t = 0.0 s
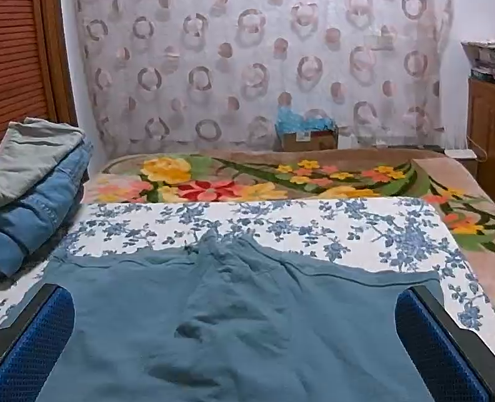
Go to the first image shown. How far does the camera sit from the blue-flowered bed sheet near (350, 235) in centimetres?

Around 36.5 cm.

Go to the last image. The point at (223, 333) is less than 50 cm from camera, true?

Yes.

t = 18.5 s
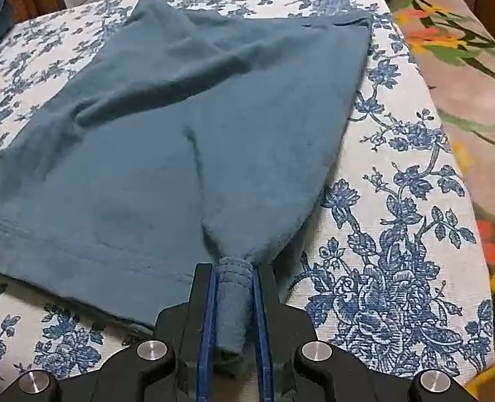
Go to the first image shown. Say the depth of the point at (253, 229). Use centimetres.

Around 39.5 cm.

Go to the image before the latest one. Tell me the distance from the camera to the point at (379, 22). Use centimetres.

Around 181.3 cm.

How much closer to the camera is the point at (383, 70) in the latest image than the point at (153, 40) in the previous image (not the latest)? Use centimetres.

176.8 cm.

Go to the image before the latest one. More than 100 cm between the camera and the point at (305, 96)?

Yes.

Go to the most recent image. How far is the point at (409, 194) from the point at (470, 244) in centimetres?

Around 4.1 cm.

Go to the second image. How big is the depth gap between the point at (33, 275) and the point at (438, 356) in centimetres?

Around 3.8 cm.

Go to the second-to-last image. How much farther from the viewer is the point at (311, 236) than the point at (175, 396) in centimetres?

Around 16.4 cm.

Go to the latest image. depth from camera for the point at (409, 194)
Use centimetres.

Around 19.1 cm.

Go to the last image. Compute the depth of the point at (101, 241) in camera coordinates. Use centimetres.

Around 19.5 cm.

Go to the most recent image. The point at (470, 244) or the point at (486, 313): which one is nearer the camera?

The point at (486, 313).

